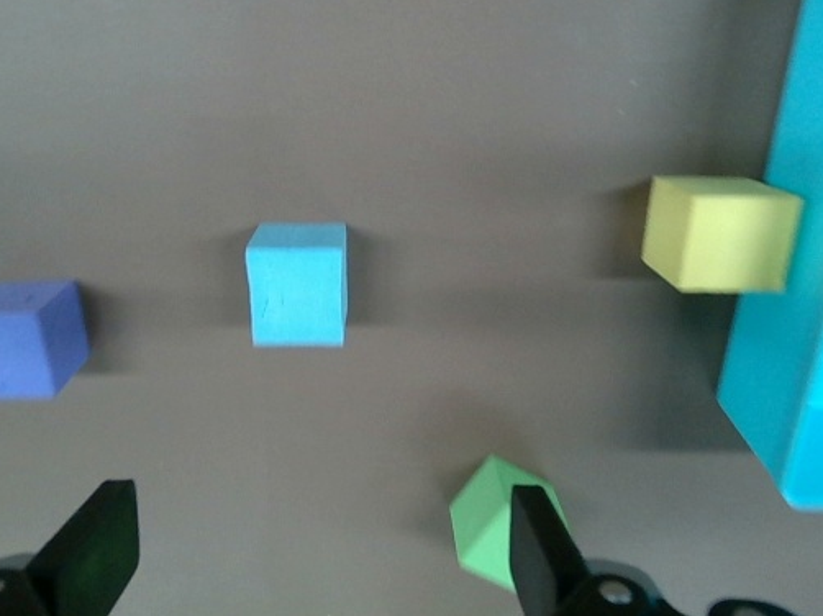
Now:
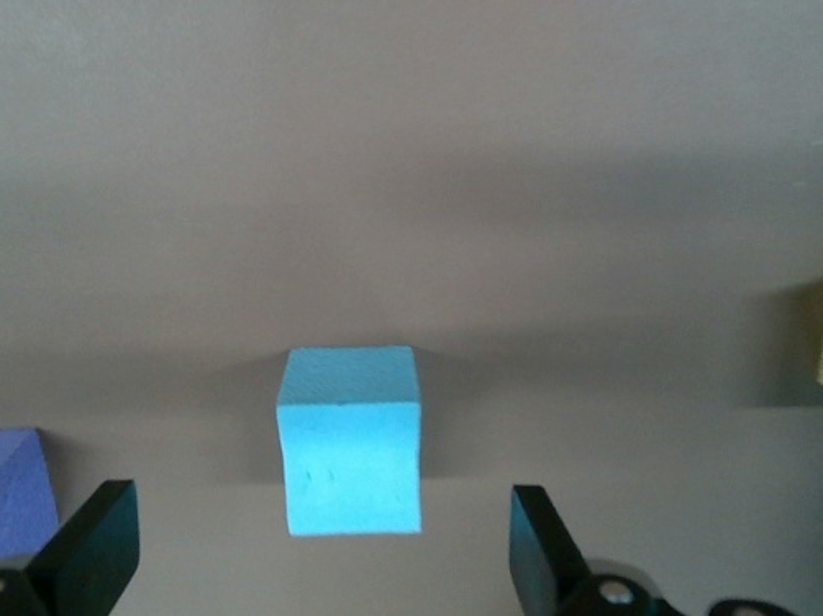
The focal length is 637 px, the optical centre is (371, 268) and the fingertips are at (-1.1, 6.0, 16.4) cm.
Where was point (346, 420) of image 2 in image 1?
[292, 260]
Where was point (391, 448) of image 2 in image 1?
[323, 282]
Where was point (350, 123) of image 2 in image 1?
[302, 60]
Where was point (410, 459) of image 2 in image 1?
[337, 292]
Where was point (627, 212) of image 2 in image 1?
[499, 130]
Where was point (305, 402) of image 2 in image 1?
[264, 245]
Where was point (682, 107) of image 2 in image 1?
[536, 54]
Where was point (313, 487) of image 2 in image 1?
[270, 309]
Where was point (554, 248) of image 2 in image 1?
[448, 156]
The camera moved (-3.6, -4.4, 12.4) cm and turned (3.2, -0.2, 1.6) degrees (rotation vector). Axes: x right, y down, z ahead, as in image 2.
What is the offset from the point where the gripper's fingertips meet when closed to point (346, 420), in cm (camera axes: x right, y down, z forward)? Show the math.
Match in image 1: (292, 260)
Lens distortion: small
With the camera's turn undone = (292, 260) rotated by (-3.2, 0.2, -1.6) degrees = (294, 298)
Disparity in y = 298 − 420 = -122 px
Pixels from centre = 298 − 268 = 30 px
Depth = (focal length × move down − pixels from centre × move ahead) / disparity = (637 × (-4.4) − 30 × 12.4) / (-122) = (-2802.8 − 372) / (-122) = -3174.8 / (-122) = 26.0 cm
Right of the camera = (x − centre x) × depth / focal length = (346 − 371) × 26.0 / 637 = -1.0 cm
Down from the camera = (y − centre y) × depth / focal length = (420 − 268) × 26.0 / 637 = 6.2 cm
Offset = (right, down, depth) − fingertips = (-1.0, 6.2, 26.0) − (-1.1, 6.0, 16.4) = (0.1, 0.2, 9.6) cm
Would the fingertips close on that exact spot? no
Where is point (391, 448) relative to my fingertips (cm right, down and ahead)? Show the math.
Match in image 1: (323, 282)
Lens distortion: small
With the camera's turn undone = (323, 282) rotated by (-3.2, 0.2, -1.6) degrees = (326, 319)
Disparity in y = 319 − 448 = -129 px
Pixels from centre = 319 − 268 = 51 px
Depth = (focal length × move down − pixels from centre × move ahead) / disparity = (637 × (-4.4) − 51 × 12.4) / (-129) = (-2802.8 − 632.4) / (-129) = -3435.2 / (-129) = 26.6 cm
Right of the camera = (x − centre x) × depth / focal length = (391 − 371) × 26.6 / 637 = 0.8 cm
Down from the camera = (y − centre y) × depth / focal length = (448 − 268) × 26.6 / 637 = 7.5 cm
Offset = (right, down, depth) − fingertips = (0.8, 7.5, 26.6) − (-1.1, 6.0, 16.4) = (1.9, 1.5, 10.2) cm
Would the fingertips close on that exact spot? no
